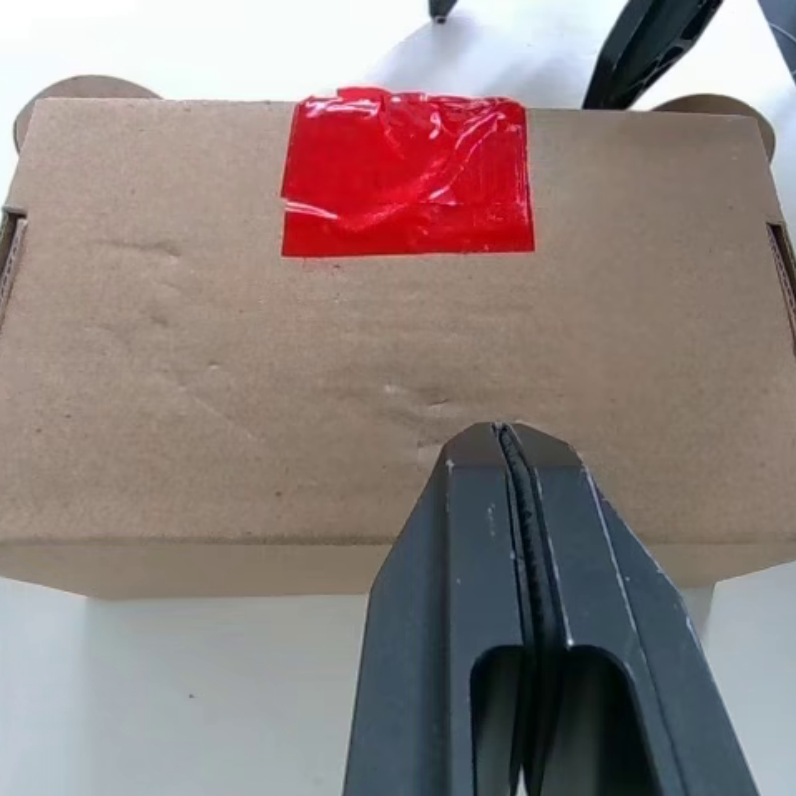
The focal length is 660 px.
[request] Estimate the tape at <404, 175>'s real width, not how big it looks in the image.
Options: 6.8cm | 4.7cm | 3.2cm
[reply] 4.7cm
